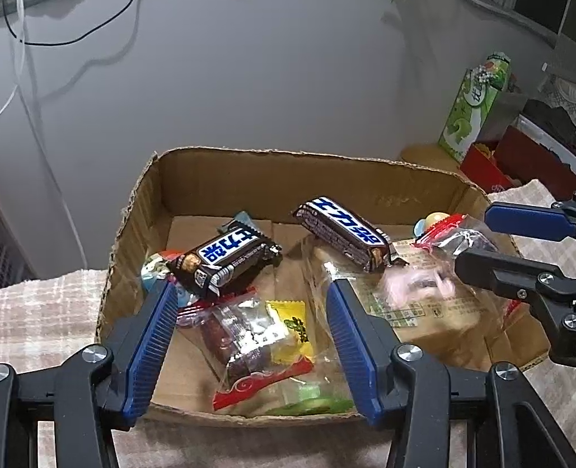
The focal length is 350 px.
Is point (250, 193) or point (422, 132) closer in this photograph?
point (250, 193)

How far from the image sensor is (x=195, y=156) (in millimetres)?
230

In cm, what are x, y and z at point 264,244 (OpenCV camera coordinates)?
(-1.6, 0.7, 23.2)

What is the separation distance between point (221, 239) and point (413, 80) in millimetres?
699

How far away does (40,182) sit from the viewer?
54.2cm

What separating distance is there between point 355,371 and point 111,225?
0.73 m

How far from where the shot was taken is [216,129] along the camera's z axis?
2.036 ft

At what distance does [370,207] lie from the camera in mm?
279

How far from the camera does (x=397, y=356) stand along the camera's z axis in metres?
0.08

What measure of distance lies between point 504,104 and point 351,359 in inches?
36.21

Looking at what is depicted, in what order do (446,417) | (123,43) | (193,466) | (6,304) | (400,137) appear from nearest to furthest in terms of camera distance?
1. (446,417)
2. (193,466)
3. (6,304)
4. (123,43)
5. (400,137)

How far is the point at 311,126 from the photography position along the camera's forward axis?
70.1 centimetres

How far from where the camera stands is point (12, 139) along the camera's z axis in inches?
17.84

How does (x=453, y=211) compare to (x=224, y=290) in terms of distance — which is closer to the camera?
(x=224, y=290)

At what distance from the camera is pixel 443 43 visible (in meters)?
0.66

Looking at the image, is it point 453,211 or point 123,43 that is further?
point 123,43

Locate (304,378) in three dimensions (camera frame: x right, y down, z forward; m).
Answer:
(0.011, 0.081, 0.182)

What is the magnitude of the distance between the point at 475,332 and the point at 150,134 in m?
0.58

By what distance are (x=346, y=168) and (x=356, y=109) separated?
20.71 inches

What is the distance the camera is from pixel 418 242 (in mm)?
216

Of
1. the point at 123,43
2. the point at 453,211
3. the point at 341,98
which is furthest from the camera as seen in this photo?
the point at 341,98

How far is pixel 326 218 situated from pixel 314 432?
13.1cm

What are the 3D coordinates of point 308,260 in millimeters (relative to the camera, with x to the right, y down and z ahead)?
(14, 18, 232)
